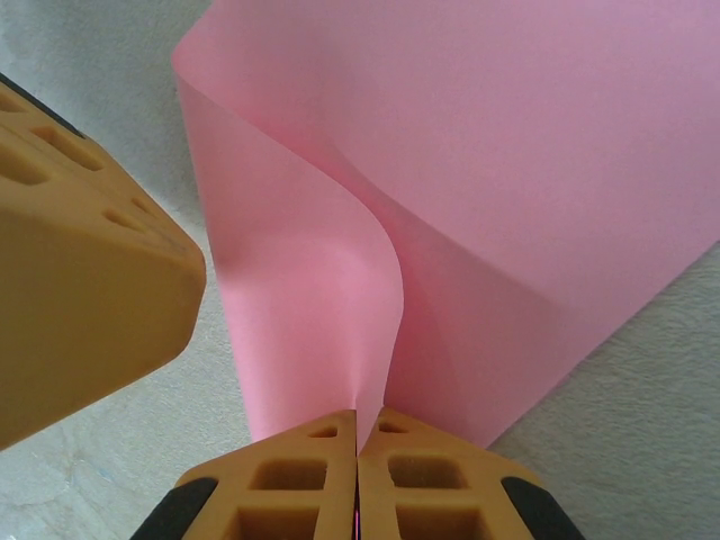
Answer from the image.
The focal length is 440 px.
From the camera, how far is the spot at pixel [425, 267] in cm?

Maybe 8.3 cm.

What's the depth of the spot at pixel [314, 506] in this frame in cm?

I'd estimate 5.8 cm.

Quick one: depth of the spot at pixel [54, 497] in cm?

Looks like 16.3 cm.

Is the spot at pixel [311, 137] less than 20 cm from the camera? (yes/no)

yes

